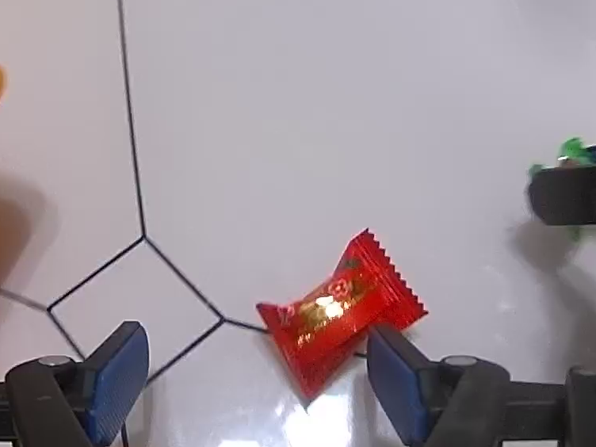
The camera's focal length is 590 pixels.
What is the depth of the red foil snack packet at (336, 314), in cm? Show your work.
True span ~ 4.4 cm
Edges: (281, 354), (397, 273)
Span in pixels = sqrt((397 - 281)**2 + (354 - 273)**2) = 141 px
Depth = focal length * true span / span in pixels = 590 * 4.4 / 141 = 18.4 cm
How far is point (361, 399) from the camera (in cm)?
17.7
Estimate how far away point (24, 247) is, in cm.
21.3
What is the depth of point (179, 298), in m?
0.200
